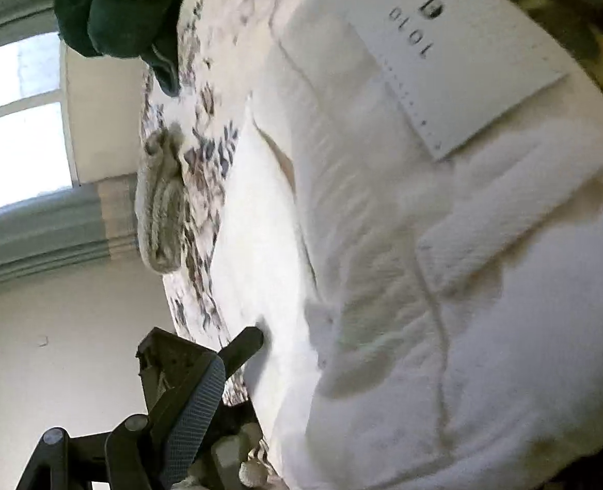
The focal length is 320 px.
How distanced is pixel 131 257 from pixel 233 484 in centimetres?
317.8

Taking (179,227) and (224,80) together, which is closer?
(224,80)

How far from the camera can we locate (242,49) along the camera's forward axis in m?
0.335

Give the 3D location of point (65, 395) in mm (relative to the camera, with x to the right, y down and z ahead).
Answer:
(-2022, 1184, 1894)

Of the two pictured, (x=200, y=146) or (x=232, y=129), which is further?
(x=200, y=146)

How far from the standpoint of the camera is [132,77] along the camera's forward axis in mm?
1837

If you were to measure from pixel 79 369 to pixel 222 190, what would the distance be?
2689 millimetres

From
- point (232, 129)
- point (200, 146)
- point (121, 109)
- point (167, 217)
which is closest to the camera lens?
point (232, 129)

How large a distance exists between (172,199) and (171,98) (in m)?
0.326

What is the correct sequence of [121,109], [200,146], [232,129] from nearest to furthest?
[232,129], [200,146], [121,109]

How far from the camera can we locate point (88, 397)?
1.978 m

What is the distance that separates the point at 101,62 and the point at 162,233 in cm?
185.6

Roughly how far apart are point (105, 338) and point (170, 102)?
2.415 metres

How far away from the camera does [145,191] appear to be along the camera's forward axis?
755 mm

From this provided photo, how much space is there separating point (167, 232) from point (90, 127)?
1.979m

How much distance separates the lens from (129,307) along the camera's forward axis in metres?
2.663

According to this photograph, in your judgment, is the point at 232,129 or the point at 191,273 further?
the point at 191,273

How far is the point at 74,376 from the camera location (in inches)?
80.22

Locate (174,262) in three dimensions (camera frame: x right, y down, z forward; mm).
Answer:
(-381, 45, 899)

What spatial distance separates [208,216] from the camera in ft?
1.810

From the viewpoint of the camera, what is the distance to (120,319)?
2555mm

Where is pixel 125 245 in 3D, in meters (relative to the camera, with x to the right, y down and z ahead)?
(-1.764, -0.029, 2.838)

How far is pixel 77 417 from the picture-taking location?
1.818 meters
